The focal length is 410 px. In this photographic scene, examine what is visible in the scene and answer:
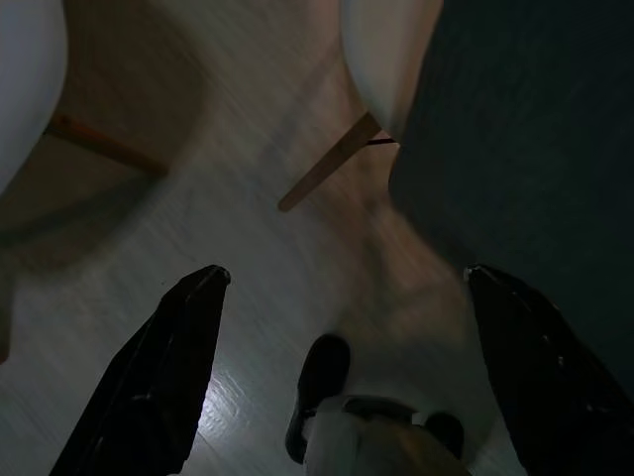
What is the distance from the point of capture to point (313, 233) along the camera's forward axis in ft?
2.13

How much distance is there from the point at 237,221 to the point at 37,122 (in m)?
0.35

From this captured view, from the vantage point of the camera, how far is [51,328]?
0.61 m

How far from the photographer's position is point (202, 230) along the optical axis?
2.099ft

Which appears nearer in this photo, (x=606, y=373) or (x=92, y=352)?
(x=606, y=373)

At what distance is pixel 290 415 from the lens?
611 mm

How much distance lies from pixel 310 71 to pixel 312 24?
0.09 meters

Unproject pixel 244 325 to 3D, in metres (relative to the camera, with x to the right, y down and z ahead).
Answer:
(-0.118, 0.137, 0.623)

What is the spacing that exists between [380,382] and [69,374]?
47.2 centimetres

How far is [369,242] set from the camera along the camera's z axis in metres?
0.66

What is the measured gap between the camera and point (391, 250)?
65.7 cm

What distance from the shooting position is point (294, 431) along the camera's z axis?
563 mm

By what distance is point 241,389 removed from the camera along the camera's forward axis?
61.3cm

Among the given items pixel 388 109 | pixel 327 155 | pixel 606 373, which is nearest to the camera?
pixel 606 373

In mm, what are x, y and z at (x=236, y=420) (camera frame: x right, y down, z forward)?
(-127, 278, 608)

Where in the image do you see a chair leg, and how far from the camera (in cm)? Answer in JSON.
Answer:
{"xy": [327, 169], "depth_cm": 51.3}

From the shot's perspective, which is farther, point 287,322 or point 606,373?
point 287,322

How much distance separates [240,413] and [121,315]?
9.24 inches
